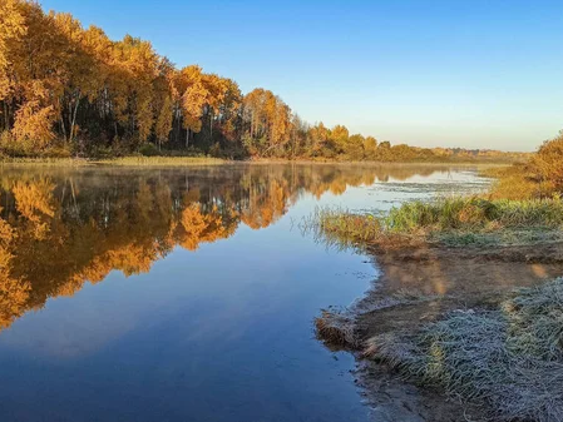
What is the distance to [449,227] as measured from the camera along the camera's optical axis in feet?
40.9

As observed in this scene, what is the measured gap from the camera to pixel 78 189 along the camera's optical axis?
19.7 m

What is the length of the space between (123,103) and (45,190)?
28947 mm

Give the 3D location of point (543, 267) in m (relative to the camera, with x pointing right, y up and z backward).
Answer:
(4.23, -0.91, -8.00)

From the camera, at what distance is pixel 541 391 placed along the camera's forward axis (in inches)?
150

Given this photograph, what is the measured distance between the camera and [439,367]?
4.35 meters

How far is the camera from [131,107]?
50192mm

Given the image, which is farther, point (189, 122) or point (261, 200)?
point (189, 122)

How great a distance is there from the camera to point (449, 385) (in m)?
4.21

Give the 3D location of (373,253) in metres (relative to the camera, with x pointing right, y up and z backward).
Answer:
(1.94, -0.90, -10.38)

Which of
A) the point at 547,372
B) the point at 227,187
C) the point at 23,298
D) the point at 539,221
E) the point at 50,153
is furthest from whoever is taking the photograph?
the point at 50,153

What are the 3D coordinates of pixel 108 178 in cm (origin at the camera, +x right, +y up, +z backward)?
(-960, 181, -2658)

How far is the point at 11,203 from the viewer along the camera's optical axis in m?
14.4

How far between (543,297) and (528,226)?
7496 millimetres

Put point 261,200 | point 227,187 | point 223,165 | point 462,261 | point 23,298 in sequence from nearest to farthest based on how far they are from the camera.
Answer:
point 23,298, point 462,261, point 261,200, point 227,187, point 223,165

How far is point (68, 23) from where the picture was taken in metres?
41.4

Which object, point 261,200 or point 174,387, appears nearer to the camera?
point 174,387

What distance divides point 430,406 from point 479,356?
709mm

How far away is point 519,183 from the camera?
25.3 meters

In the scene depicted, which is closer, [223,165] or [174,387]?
[174,387]

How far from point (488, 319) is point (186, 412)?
3.17 metres

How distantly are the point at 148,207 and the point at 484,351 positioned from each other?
1327 centimetres

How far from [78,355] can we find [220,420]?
72.5 inches
